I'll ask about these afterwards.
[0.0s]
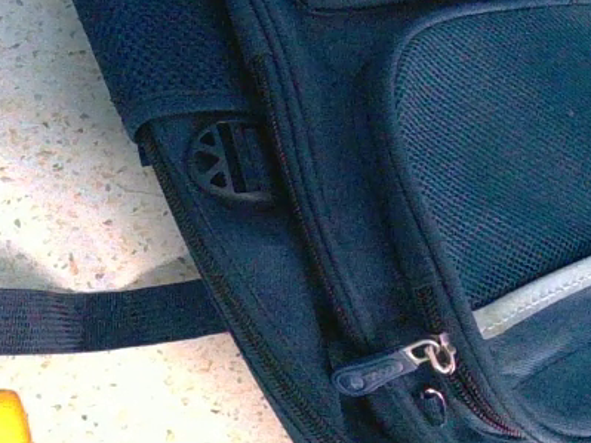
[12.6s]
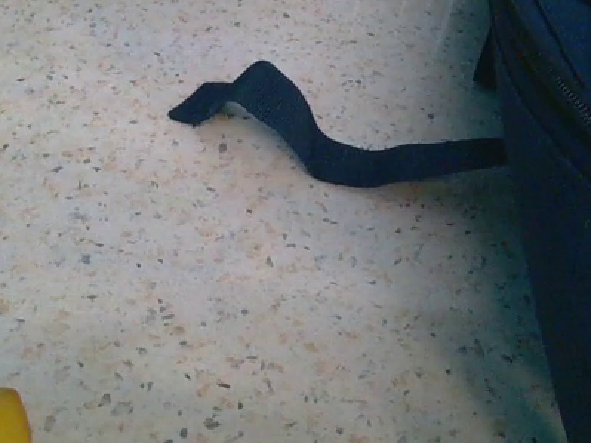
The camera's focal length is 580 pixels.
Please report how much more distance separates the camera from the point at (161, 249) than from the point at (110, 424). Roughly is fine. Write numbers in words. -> four centimetres
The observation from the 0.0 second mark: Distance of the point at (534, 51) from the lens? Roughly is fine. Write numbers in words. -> twenty-two centimetres
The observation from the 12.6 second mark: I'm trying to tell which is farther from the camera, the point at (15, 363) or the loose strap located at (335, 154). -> the loose strap located at (335, 154)
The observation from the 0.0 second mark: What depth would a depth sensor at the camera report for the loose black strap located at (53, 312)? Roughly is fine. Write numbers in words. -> twenty-three centimetres
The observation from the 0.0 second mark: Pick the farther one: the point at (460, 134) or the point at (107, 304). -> the point at (107, 304)
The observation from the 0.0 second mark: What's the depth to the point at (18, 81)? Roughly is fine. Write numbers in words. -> twenty-five centimetres
